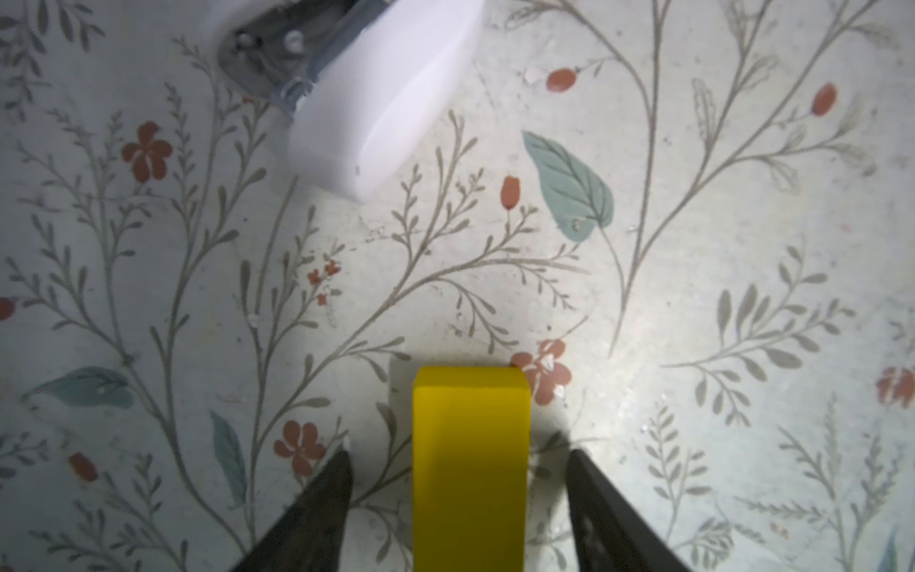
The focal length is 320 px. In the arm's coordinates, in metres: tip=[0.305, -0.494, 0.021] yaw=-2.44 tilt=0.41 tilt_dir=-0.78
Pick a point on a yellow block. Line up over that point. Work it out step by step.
Yellow block: pixel (472, 403)
Where the gripper would land: (455, 472)
Error right in the image: about 0.004 m
Error up in the image: about 0.024 m
Image right, in the arm's axes = (cos(yaw), sin(yaw)) = (cos(-2.44), sin(-2.44)) = (-0.764, -0.645)
Image up, in the arm's axes = (-sin(yaw), cos(yaw)) = (0.645, -0.764)
Move = error right * image right + error up * image up = 0.004 * (-0.764, -0.645) + 0.024 * (0.645, -0.764) = (0.012, -0.021) m
Goal = tip + move = (0.305, -0.494) + (0.012, -0.021) = (0.317, -0.515) m
Distance to move = sqrt(0.012^2 + (-0.021)^2) = 0.024 m
Lined up before the move (within 0.02 m)? 0.024 >= 0.02, so no
